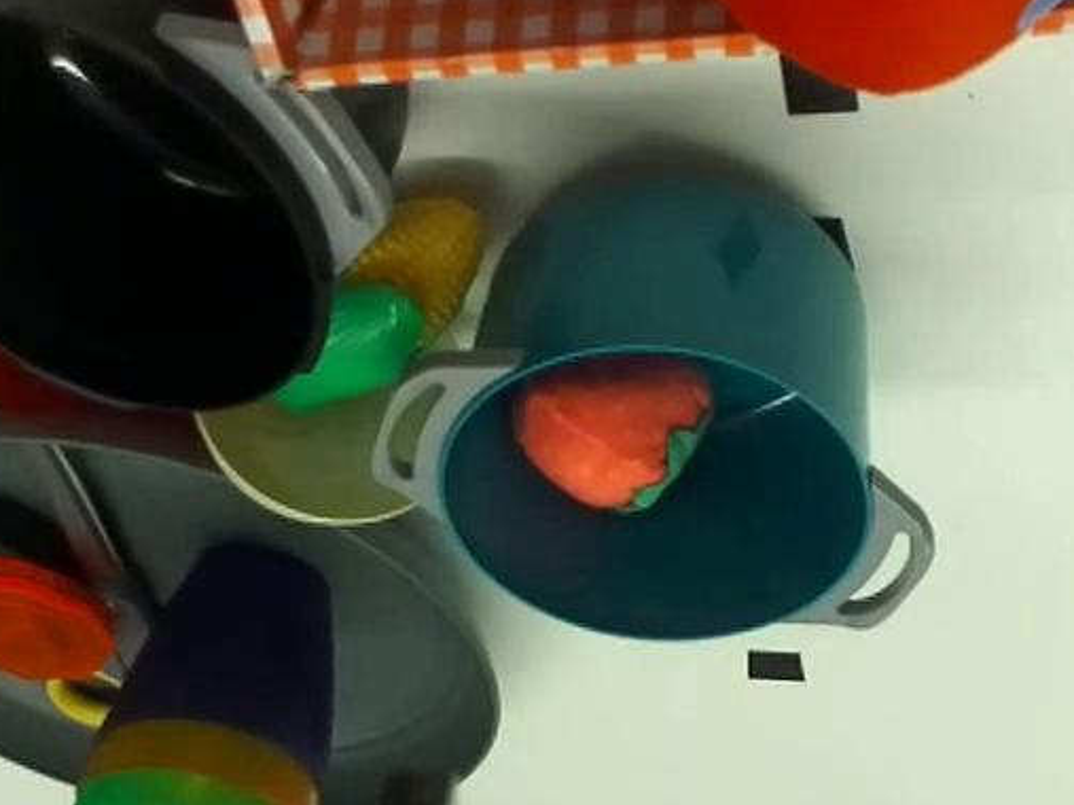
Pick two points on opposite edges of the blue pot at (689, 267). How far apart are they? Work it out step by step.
True size ≈ 12.9 cm
Edge pixels: (556, 617), (840, 251)
Size in the image = sqrt((840 - 556)^2 + (617 - 251)^2) = 463 px
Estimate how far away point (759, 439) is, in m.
0.457
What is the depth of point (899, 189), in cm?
41.6
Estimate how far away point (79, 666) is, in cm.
56.9
